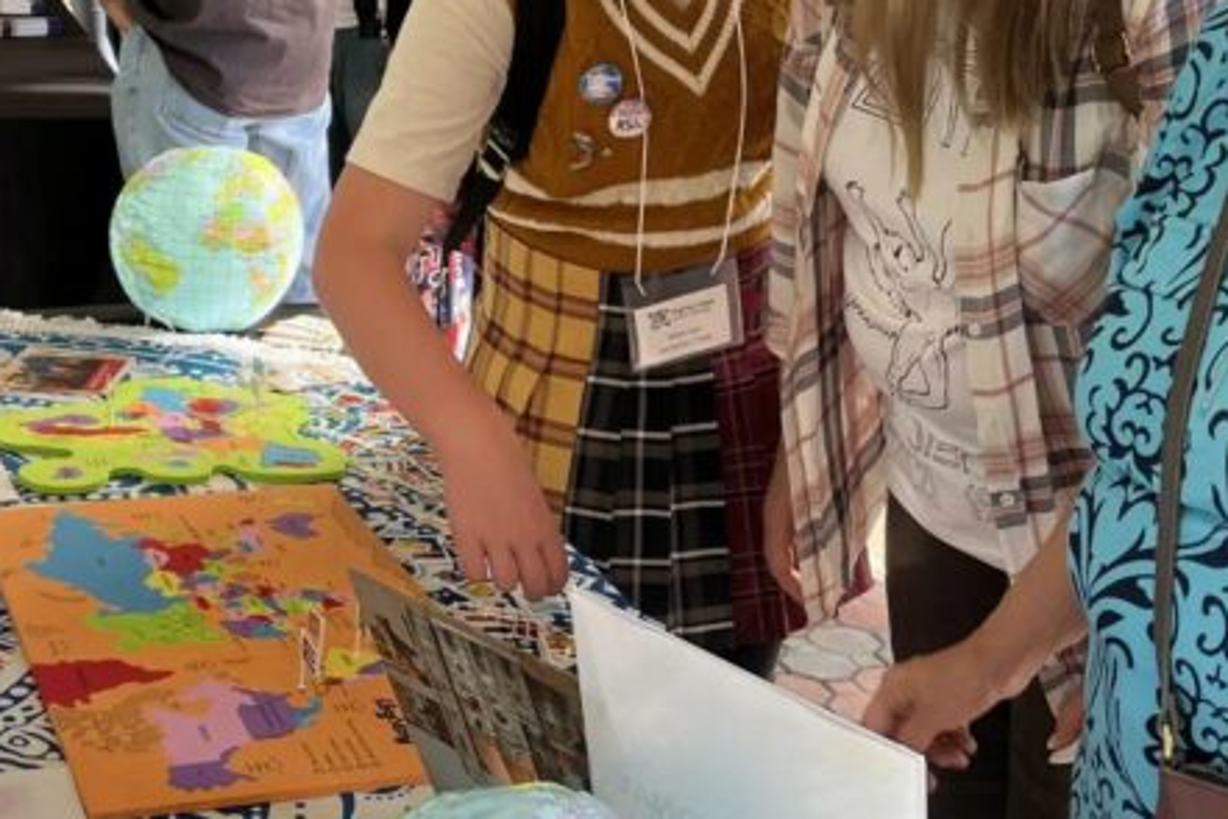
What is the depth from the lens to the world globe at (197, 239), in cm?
217.2
